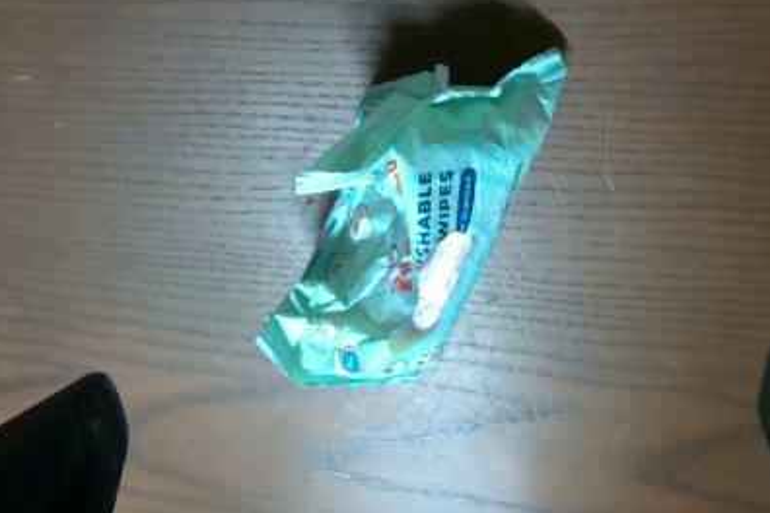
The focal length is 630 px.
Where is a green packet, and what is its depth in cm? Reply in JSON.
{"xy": [424, 166], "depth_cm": 15.5}
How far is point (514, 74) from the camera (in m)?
0.169
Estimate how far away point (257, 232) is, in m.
0.223
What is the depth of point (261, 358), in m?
0.251
